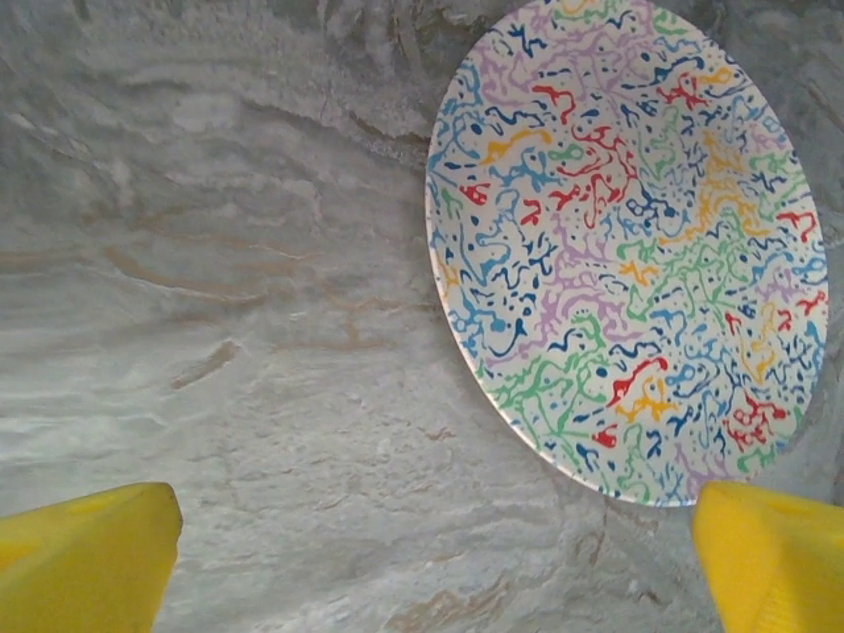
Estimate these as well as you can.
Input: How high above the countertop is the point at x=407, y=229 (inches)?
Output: about 0 inches
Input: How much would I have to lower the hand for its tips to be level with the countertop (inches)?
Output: about 4 inches
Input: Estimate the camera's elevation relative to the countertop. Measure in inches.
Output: about 8 inches
